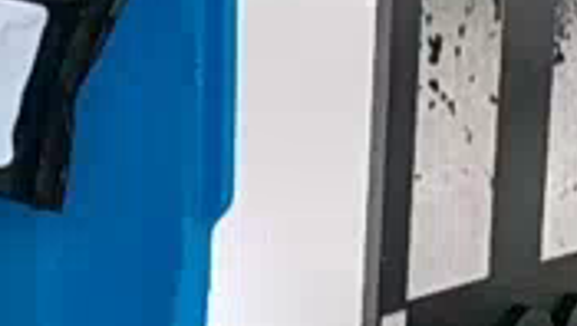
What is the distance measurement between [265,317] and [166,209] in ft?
0.488

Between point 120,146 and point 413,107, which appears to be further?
point 413,107

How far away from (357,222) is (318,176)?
0.047m

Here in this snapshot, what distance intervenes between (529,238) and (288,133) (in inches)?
83.83

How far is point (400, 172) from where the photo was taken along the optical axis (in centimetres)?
180.8

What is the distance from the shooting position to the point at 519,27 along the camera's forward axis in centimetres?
217.7

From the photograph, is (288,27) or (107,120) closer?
(107,120)

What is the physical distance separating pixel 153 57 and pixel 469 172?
189.0 cm

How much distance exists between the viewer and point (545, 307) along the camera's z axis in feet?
8.189

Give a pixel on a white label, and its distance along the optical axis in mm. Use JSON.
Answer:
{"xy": [18, 80], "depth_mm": 222}

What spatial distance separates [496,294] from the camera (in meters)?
2.239

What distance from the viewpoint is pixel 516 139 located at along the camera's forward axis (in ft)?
7.292

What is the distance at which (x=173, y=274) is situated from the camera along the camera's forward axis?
237 mm

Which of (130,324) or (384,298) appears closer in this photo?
(130,324)

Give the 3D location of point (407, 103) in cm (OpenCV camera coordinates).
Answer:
(27.5, -14.5, 180.1)

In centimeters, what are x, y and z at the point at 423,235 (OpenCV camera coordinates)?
(32.9, 18.2, 191.0)

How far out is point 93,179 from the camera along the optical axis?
0.833 feet

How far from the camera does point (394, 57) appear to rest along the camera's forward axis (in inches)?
68.42
